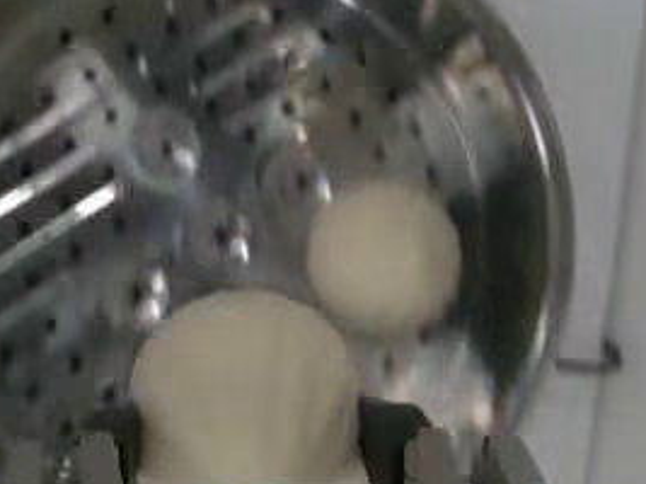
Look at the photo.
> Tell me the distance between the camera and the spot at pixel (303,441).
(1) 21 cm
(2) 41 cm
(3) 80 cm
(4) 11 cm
(1) 21 cm
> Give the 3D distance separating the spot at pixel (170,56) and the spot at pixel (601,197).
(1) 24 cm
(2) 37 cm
(2) 37 cm
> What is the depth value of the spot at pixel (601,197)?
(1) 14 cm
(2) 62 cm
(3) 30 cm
(2) 62 cm
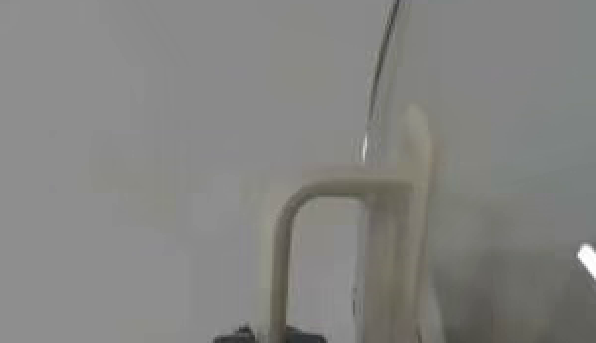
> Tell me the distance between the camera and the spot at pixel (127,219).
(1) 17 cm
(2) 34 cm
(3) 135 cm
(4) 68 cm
(4) 68 cm
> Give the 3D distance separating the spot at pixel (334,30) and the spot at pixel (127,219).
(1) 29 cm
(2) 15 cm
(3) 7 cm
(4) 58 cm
(1) 29 cm
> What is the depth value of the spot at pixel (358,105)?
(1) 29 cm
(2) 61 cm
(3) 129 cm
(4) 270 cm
(2) 61 cm
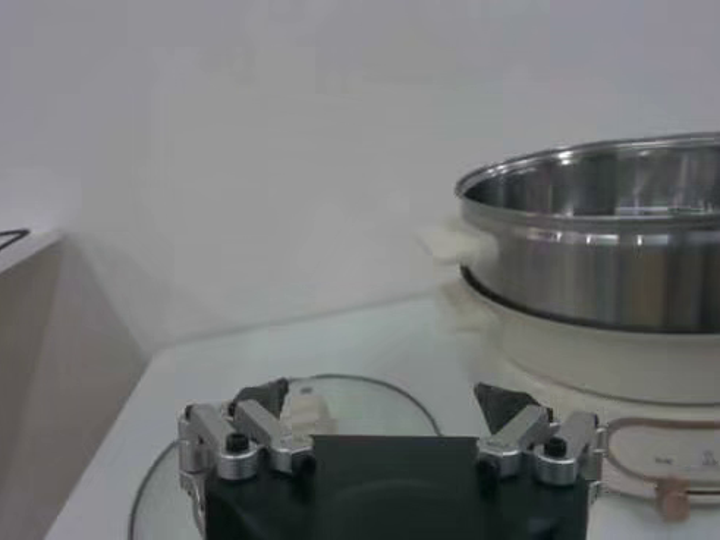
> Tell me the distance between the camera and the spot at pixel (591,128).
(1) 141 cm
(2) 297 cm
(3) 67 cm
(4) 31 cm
(3) 67 cm
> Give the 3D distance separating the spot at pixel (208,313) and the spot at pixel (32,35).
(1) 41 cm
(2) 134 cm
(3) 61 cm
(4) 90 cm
(1) 41 cm
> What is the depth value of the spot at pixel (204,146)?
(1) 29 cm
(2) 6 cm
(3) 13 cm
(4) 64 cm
(4) 64 cm
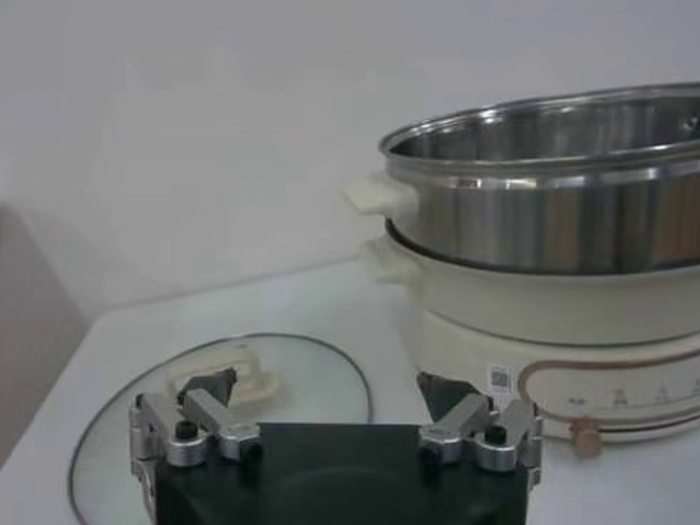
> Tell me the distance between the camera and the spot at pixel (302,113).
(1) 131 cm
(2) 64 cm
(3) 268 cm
(2) 64 cm
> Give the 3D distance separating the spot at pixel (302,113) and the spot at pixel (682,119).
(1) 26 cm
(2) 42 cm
(2) 42 cm
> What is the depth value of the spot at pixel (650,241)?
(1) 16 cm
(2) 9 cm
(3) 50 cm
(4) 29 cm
(4) 29 cm
